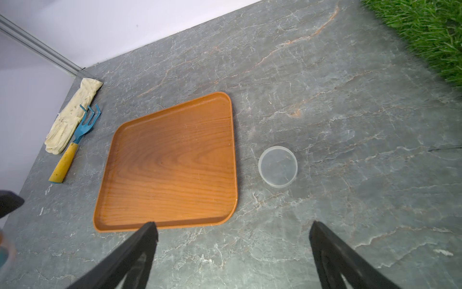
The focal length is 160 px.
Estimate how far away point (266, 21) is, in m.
0.360
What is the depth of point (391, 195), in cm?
18.6
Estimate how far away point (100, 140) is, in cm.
42.7
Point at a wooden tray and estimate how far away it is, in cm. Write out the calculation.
Pixel: (169, 183)
Edges: (159, 111), (166, 227)
Size in the image = √((166 - 159)² + (227 - 111)²) = 116 px
Real size ≈ 22.8 cm
Depth = focal length · real size / size in the image = 160 · 22.8 / 116 = 31.4 cm
